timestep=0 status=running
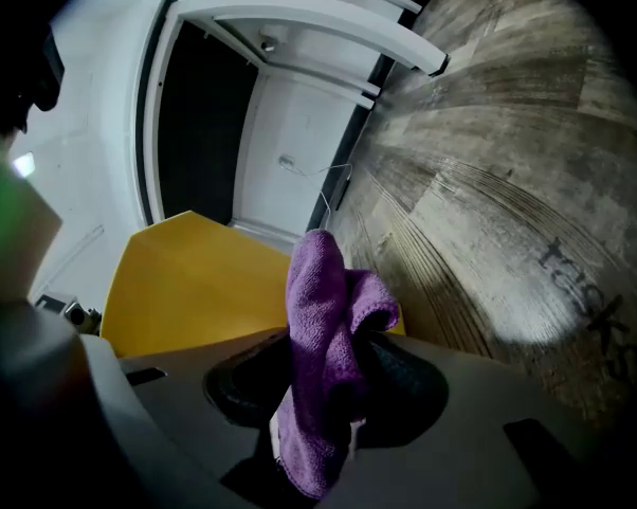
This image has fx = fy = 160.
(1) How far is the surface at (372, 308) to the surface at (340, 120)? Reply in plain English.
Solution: It comes to 1128 mm.
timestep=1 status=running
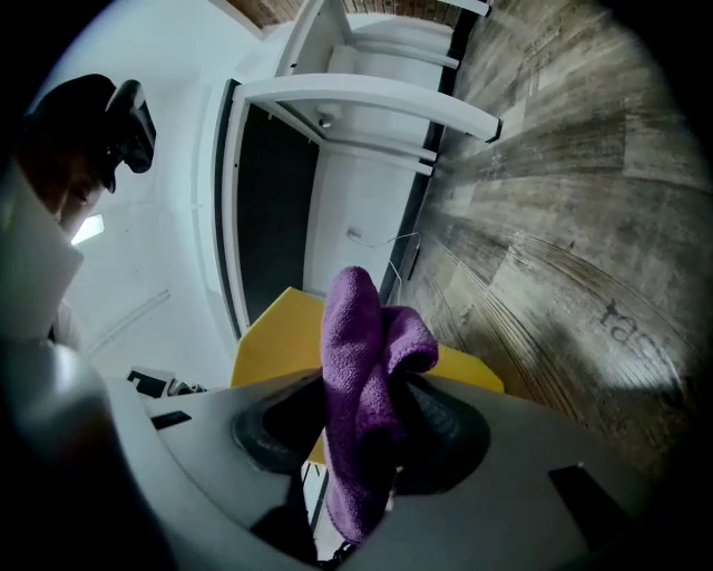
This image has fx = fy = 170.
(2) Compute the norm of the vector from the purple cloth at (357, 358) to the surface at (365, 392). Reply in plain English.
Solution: It comes to 19 mm.
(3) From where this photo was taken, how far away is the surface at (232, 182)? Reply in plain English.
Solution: About 382 mm.
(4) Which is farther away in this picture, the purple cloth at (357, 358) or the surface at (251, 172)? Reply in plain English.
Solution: The surface at (251, 172) is the more distant one.
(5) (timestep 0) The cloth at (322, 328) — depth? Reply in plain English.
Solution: Maybe 82 mm.
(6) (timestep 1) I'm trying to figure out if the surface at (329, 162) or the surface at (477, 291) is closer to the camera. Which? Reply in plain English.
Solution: That's the surface at (477, 291).
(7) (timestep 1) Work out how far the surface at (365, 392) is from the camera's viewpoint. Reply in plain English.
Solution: Maybe 80 mm.
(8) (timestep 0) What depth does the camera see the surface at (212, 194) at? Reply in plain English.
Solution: Its depth is about 816 mm.
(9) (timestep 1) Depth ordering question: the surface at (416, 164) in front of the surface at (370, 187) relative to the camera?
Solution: yes
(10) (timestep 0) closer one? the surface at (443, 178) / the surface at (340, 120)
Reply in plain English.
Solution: It's the surface at (443, 178).
